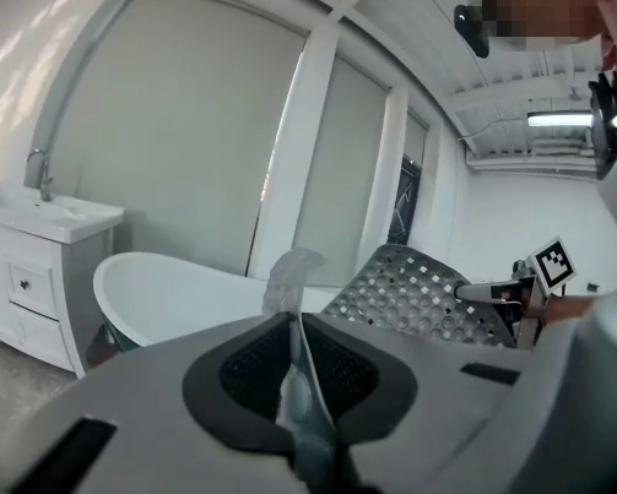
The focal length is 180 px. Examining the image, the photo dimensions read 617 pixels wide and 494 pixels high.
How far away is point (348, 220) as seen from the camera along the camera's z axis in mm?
1651

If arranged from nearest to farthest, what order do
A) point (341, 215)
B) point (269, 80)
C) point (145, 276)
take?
point (145, 276) < point (269, 80) < point (341, 215)

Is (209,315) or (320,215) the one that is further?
(320,215)

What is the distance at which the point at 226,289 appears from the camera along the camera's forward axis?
1.030 metres

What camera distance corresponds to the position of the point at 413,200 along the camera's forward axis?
222.4cm

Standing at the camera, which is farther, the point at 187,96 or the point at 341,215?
the point at 341,215

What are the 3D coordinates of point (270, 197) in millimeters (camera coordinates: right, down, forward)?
(-243, -313, 1139)

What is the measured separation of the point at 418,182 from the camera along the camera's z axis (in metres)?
2.150

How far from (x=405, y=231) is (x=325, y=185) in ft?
4.665

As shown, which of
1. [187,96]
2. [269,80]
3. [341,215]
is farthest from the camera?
[341,215]

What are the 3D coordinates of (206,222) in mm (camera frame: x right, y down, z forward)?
(-655, -147, 1086)

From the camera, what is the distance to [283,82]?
105.1 centimetres

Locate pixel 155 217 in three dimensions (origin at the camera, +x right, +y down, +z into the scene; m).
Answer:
(-0.936, -0.157, 0.914)

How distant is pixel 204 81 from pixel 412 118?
7.594ft

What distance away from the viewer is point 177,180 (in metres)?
0.926

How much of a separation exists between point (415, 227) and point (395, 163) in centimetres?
100.1

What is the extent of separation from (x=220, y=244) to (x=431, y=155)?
261.2 cm

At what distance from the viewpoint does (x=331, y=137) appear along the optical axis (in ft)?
4.482

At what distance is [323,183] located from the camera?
143.0cm

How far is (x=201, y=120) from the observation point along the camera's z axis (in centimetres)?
88.5

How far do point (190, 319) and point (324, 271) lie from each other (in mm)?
1107

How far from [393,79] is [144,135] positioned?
7.424 ft
